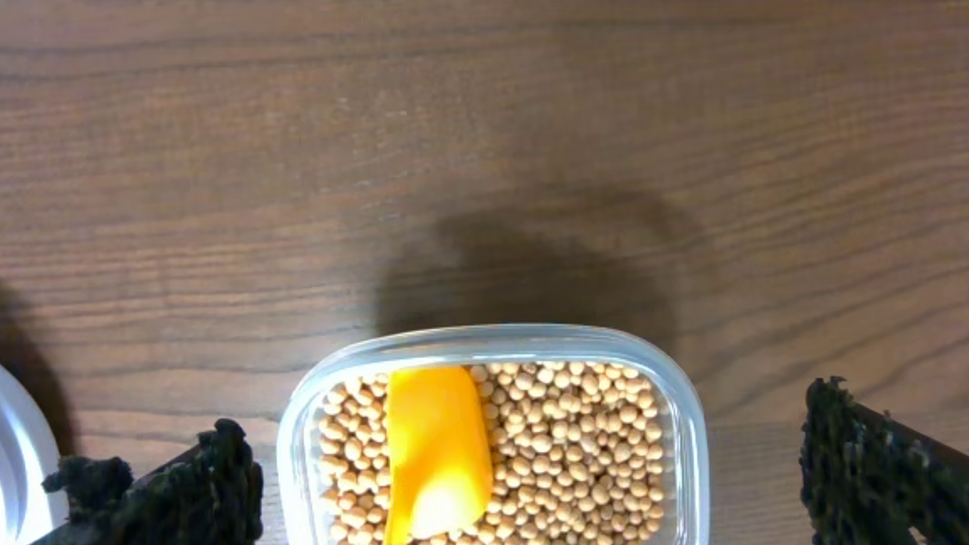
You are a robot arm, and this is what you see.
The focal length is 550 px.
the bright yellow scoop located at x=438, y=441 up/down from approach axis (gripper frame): 7 cm down.
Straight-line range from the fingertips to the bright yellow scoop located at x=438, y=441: 11 cm.
